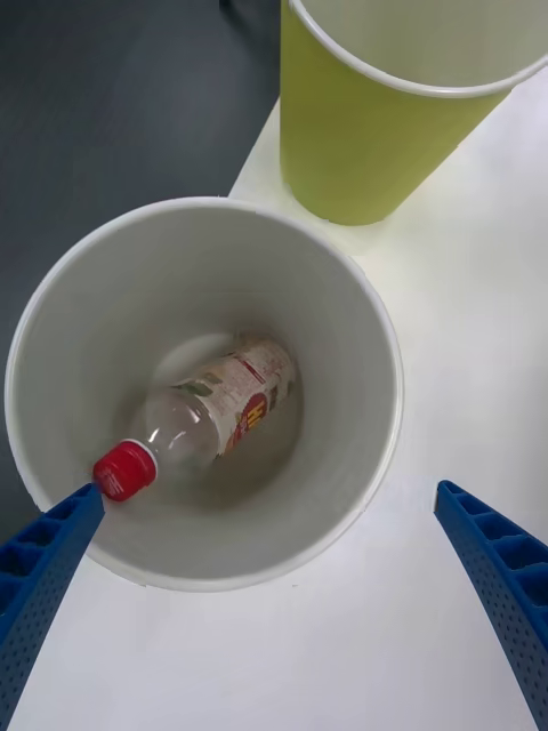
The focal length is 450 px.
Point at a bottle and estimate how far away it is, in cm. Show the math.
Position in the image: (187, 427)
Edge pixels: (173, 385), (215, 457)
Apparent size = √((215 - 173)² + (457 - 385)²) = 83 px
Real size ≈ 5.9 cm
Distance from the camera = focal length × real size / apparent size = 450 × 5.9 / 83 = 32.0 cm
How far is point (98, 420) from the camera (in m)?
0.33
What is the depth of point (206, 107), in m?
1.29
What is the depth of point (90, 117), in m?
1.27
